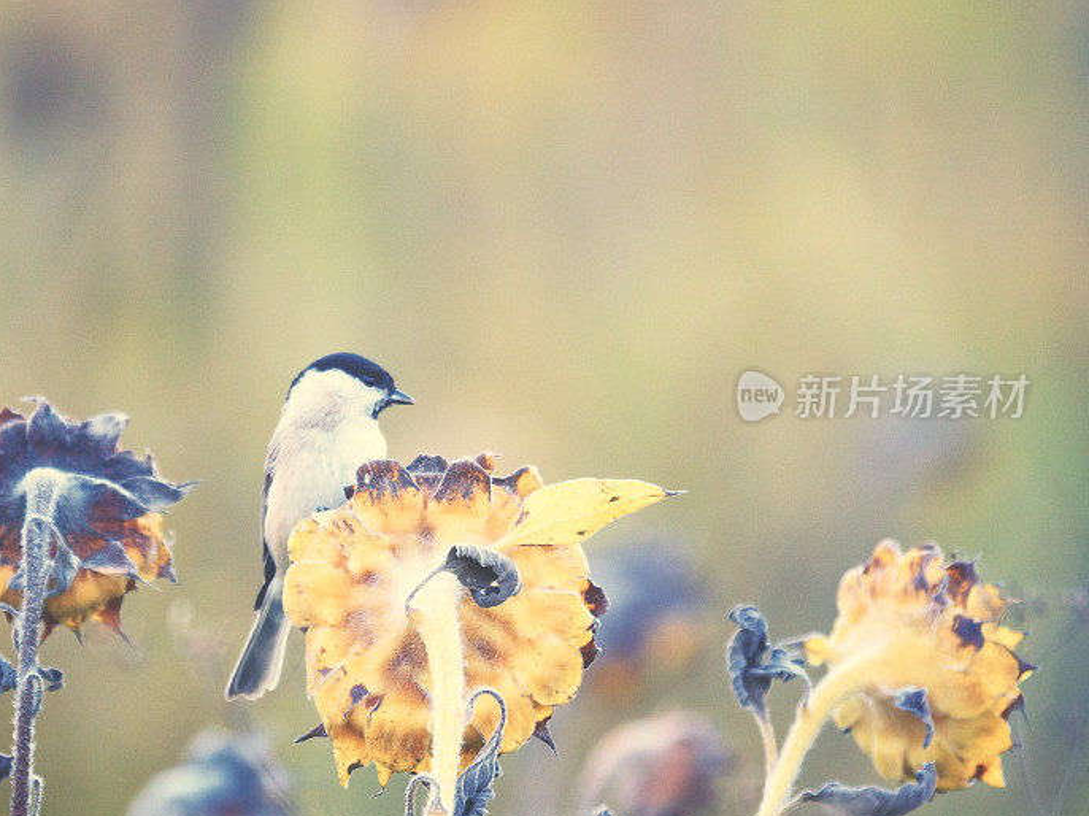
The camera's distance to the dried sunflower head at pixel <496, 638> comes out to 56.9 cm.
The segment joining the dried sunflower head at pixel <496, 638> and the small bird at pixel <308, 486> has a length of 12.3 cm.
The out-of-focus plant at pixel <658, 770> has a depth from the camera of 93.6 cm.
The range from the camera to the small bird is 66.5 cm.
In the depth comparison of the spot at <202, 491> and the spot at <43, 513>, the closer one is the spot at <43, 513>.
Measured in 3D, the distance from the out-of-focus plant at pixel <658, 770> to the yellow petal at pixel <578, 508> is 42.3 cm.
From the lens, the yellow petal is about 54.8 cm away.
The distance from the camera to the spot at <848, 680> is 59.5 cm.
